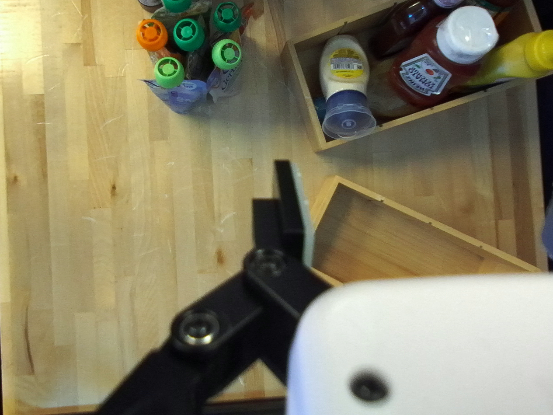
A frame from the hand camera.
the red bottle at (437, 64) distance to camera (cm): 49.0
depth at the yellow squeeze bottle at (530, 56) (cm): 47.0
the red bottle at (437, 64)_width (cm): 7.1
